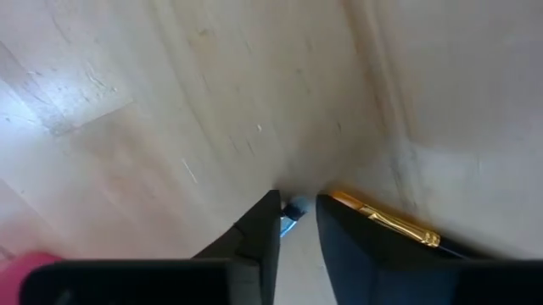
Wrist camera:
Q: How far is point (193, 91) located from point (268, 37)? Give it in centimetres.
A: 2.9 cm
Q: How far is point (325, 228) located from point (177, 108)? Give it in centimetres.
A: 6.4 cm
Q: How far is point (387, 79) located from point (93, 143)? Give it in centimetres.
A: 10.5 cm
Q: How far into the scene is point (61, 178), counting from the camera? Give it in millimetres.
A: 115 mm
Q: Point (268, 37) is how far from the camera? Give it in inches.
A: 3.0 in
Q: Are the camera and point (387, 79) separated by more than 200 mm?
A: no
